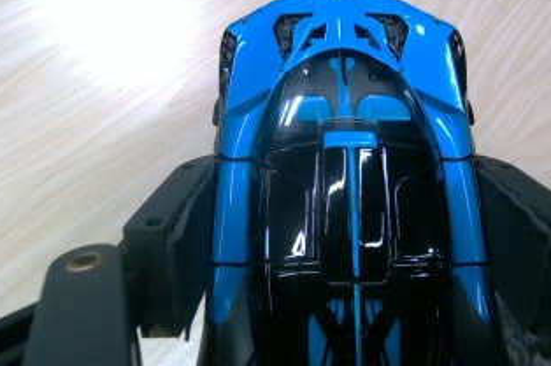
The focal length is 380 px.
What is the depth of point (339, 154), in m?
0.079
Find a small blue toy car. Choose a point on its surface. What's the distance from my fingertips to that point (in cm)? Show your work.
Where the fingertips would meet: at (338, 181), depth: about 11.4 cm
Small blue toy car: at (348, 284), depth: about 7.5 cm
Ahead = object depth - fingertip depth = 7.5 - 11.4 = -3.9 cm
Right of the fingertips: about -0.1 cm
Down from the fingertips: about 1.8 cm
Distance = sqrt(ahead^2 + right^2 + down^2) = sqrt((-3.9)^2 + (-0.1)^2 + 1.8^2) = 4.3 cm
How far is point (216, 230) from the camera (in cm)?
8.0
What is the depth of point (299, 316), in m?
0.075
